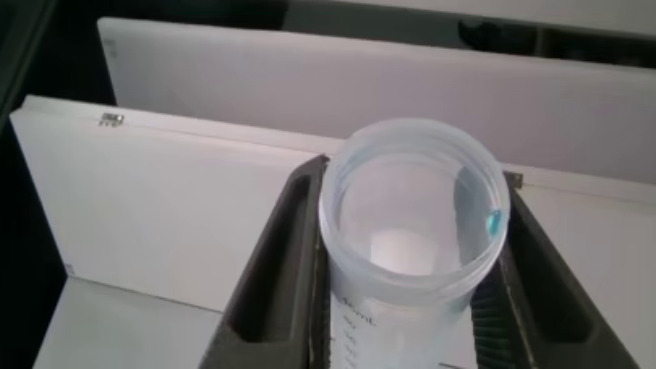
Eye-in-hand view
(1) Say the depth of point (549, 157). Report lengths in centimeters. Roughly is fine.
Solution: 100
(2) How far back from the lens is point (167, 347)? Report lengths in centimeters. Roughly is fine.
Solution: 125
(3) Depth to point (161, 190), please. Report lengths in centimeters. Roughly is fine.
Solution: 103
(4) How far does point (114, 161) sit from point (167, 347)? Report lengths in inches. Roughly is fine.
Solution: 19
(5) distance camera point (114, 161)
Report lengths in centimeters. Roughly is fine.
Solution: 102
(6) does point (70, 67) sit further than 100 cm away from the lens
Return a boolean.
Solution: True
